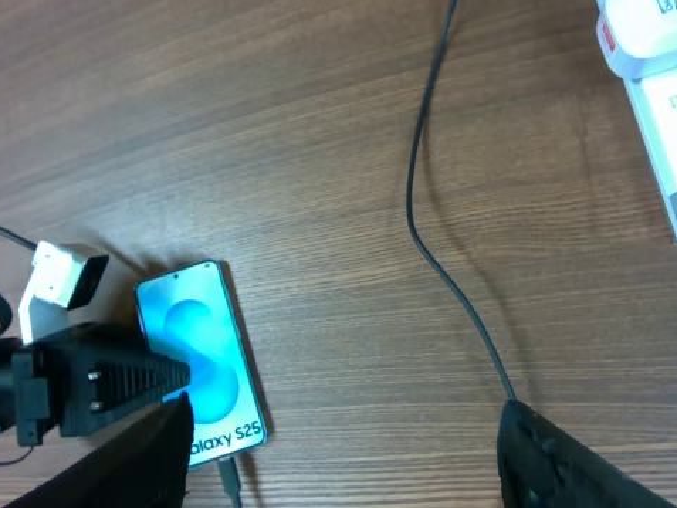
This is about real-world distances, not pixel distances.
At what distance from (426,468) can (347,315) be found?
11.4cm

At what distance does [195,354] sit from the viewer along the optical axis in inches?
13.67

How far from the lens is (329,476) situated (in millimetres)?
320

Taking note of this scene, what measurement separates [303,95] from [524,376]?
0.26 meters

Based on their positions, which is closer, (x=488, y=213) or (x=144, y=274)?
(x=488, y=213)

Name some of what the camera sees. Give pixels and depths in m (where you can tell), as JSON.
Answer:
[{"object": "white plug", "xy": [669, 27], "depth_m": 0.235}, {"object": "black cable", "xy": [440, 270]}]

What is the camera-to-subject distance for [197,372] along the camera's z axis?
13.55 inches

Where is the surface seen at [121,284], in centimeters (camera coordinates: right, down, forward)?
(-18.6, 2.6, 39.6)

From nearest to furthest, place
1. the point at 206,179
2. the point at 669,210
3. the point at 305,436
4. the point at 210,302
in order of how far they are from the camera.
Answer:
the point at 669,210 → the point at 305,436 → the point at 210,302 → the point at 206,179

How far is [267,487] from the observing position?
33.4cm

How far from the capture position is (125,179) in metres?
0.41

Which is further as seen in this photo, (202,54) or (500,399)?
(202,54)

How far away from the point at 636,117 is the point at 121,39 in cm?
43.0

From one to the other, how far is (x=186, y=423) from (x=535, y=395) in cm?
25.2

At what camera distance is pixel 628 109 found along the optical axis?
0.29 m

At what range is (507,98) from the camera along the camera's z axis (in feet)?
1.02

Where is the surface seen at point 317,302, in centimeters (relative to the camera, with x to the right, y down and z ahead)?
(-1.5, 3.6, 33.7)

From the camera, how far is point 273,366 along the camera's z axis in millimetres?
343
